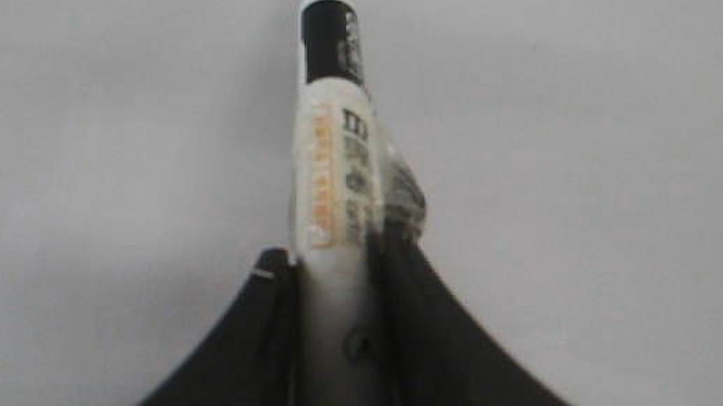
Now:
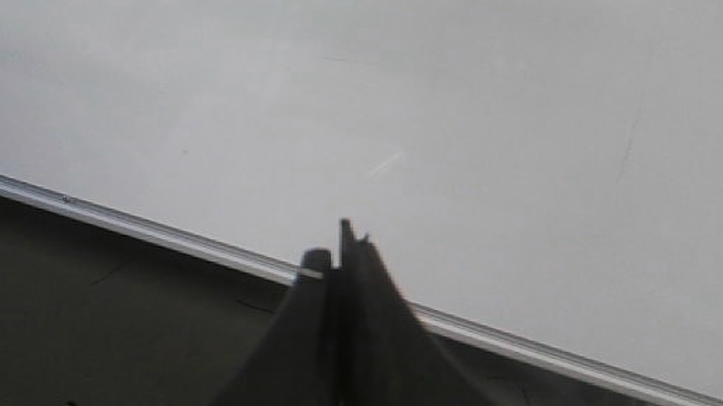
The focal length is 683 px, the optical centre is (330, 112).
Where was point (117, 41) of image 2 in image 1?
out of view
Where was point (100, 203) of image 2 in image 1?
out of view
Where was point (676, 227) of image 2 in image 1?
out of view
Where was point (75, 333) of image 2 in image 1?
out of view
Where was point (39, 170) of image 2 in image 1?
out of view
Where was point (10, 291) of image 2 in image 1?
out of view
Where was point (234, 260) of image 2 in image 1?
out of view
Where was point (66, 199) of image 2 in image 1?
out of view
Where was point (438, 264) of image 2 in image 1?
out of view
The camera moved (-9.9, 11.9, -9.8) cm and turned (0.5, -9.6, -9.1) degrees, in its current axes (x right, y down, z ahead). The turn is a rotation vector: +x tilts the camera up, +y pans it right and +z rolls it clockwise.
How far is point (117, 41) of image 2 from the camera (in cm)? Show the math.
In image 1: out of view, so can't triangulate
Depth ≈ 43.9 cm
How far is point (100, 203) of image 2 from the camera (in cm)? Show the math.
In image 1: out of view, so can't triangulate
Depth ≈ 49.8 cm
